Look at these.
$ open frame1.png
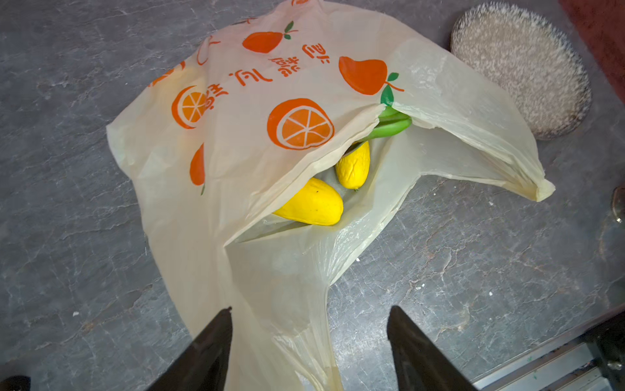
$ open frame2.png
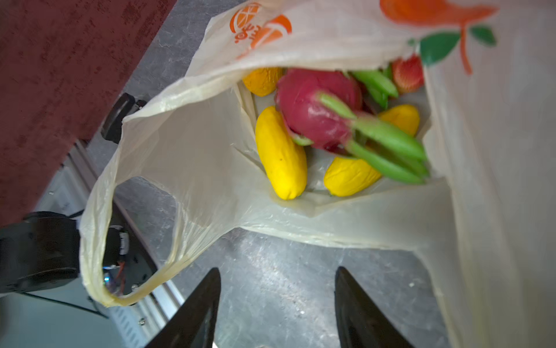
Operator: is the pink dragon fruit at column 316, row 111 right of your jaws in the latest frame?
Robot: Yes
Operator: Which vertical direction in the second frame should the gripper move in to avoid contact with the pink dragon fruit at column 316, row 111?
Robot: Down
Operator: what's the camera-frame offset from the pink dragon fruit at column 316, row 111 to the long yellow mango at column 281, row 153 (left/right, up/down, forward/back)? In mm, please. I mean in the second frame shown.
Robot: Left by 32 mm / down by 34 mm / forward by 43 mm
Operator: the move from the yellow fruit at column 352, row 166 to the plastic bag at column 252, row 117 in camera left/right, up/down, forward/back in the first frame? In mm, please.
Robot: Left by 102 mm / up by 25 mm / back by 101 mm
